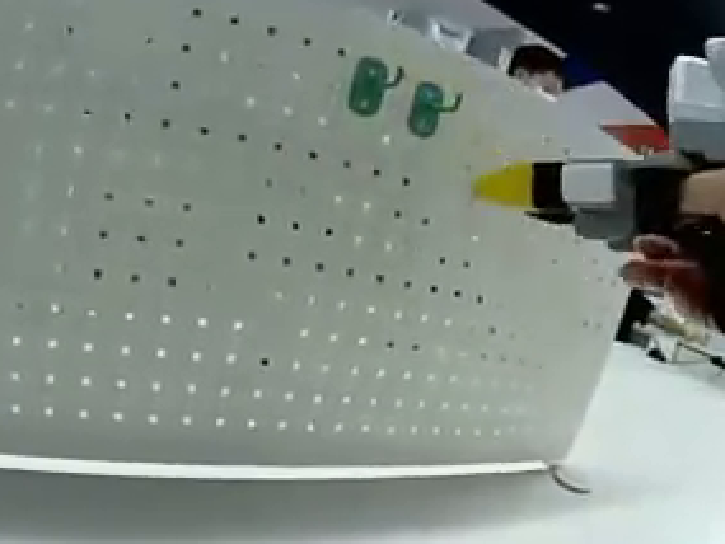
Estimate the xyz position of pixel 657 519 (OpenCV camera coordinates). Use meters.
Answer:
(0.347, 0.268, 0.506)

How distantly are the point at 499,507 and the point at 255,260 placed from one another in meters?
0.319

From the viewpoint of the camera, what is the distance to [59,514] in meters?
0.289

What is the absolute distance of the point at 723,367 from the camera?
1775mm

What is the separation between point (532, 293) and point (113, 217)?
0.367 metres

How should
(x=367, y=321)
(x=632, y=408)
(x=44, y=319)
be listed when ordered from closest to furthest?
(x=44, y=319) < (x=367, y=321) < (x=632, y=408)

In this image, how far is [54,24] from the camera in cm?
27.4

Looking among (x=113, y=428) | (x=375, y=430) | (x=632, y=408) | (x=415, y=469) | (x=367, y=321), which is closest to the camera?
(x=113, y=428)

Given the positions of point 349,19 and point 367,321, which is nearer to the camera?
point 349,19

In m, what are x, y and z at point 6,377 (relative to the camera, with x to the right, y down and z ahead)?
(-0.243, 0.062, 0.306)

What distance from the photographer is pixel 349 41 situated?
361mm

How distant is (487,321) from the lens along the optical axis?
47.5 centimetres

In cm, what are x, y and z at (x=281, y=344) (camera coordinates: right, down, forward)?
(-6.0, 5.3, 39.3)

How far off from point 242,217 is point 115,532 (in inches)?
8.95

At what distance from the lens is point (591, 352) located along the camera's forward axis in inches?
21.88

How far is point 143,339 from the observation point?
346 mm

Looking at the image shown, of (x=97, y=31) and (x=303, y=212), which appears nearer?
(x=97, y=31)

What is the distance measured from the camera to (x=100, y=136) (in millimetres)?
305

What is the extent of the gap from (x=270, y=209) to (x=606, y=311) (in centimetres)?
38.5

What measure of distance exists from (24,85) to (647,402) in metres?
1.240

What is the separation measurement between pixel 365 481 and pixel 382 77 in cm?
33.7

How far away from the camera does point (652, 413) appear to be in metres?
0.999

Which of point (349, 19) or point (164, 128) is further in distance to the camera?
point (349, 19)
